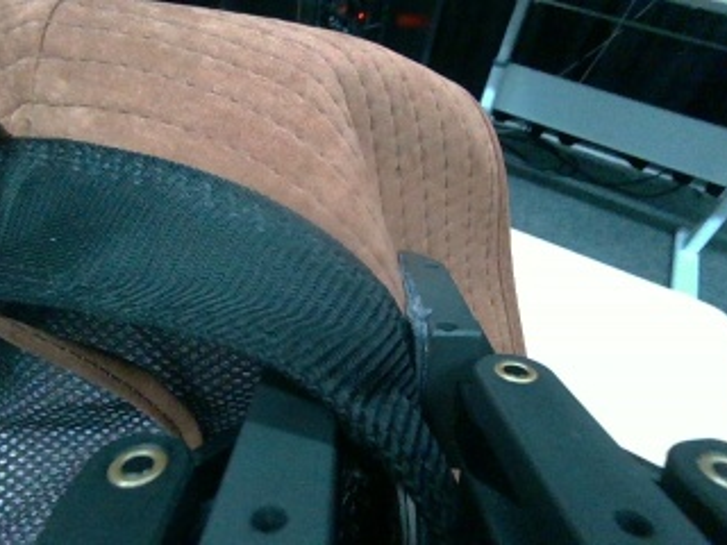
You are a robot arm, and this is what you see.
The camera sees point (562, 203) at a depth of 1.761 metres.
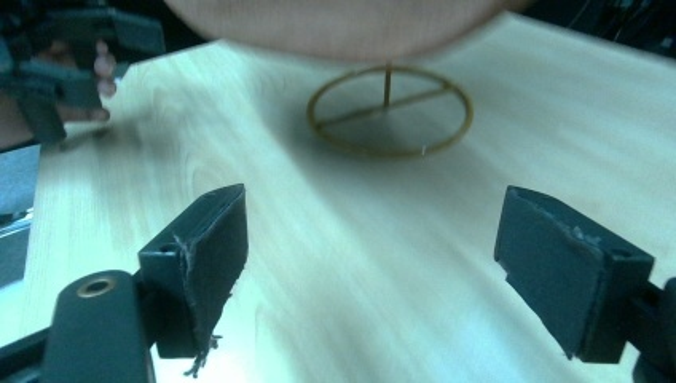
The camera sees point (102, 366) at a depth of 0.045 metres.
